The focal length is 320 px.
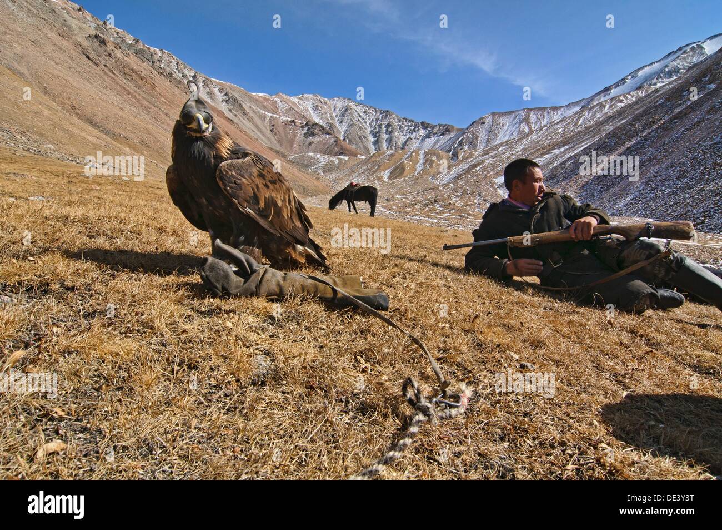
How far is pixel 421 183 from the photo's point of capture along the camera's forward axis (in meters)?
75.0

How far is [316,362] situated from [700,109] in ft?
187

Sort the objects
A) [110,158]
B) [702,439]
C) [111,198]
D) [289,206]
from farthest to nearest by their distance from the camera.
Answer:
[110,158], [111,198], [289,206], [702,439]

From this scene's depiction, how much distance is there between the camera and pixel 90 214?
4.80 m

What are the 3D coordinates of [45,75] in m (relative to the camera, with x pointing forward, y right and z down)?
(37.03, -36.62, -21.97)

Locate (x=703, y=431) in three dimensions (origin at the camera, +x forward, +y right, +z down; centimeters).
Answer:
(204, 220, 107)

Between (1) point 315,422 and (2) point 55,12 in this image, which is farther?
(2) point 55,12

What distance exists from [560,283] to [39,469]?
18.8ft

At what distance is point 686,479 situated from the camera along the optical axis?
1.65 m

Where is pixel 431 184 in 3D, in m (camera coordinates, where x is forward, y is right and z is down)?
(72.00, 15.97, -18.04)

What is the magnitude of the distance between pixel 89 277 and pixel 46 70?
5447 centimetres

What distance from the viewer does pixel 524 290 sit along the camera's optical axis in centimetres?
500

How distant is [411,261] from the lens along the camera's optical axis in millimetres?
5984

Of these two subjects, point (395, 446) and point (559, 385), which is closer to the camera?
point (395, 446)

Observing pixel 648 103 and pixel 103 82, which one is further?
pixel 648 103

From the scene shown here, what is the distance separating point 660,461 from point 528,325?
177 centimetres

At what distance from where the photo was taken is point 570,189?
42875mm

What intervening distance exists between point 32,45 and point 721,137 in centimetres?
7672

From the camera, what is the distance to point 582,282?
4.70m

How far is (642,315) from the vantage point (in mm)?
4125

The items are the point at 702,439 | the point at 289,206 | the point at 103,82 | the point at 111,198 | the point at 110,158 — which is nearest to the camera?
the point at 702,439

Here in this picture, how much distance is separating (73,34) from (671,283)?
80.0 meters

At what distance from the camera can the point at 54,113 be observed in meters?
28.7
